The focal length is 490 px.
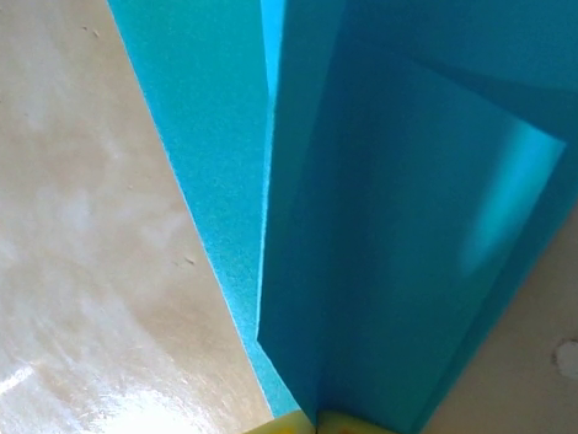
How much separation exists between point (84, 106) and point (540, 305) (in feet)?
0.32

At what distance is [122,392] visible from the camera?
5.06 inches

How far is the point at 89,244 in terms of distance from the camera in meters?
0.12

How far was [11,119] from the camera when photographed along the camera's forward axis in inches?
4.93

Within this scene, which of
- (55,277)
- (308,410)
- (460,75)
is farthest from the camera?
(55,277)

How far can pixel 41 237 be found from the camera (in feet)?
0.43

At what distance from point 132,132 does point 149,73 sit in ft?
0.05

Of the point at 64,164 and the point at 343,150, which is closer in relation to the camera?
the point at 343,150

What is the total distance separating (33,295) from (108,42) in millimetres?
80

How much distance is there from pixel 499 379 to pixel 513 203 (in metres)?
0.03

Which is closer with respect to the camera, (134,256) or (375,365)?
(375,365)

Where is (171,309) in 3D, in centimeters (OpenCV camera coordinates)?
(-2.6, 2.1, 10.9)

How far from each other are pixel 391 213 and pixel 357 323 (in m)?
0.02

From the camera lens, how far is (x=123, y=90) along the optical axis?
10.1 cm

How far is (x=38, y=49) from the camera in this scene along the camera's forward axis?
4.44 inches

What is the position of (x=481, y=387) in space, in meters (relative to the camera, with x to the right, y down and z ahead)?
(0.030, 0.027, 0.073)

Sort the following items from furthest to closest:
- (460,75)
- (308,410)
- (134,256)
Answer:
(134,256) → (308,410) → (460,75)

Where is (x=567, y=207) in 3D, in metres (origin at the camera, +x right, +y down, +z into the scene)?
(0.036, -0.001, 0.061)

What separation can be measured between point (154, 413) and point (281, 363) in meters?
0.05

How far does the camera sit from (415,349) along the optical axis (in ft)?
0.25

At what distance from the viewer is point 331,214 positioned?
0.257ft

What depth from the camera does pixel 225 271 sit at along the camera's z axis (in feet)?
0.32
